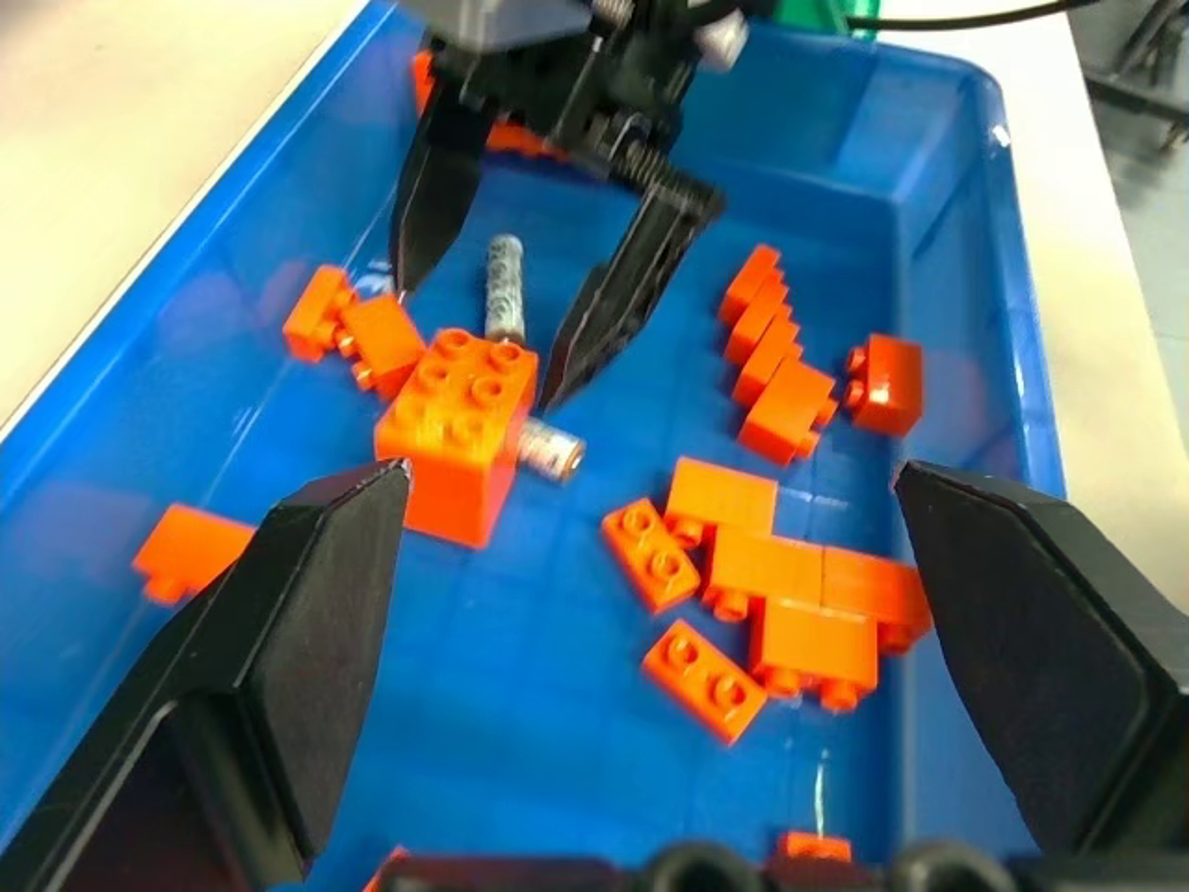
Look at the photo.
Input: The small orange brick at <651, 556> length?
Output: 2.8 centimeters
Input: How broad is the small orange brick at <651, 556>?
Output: 1.5 centimeters
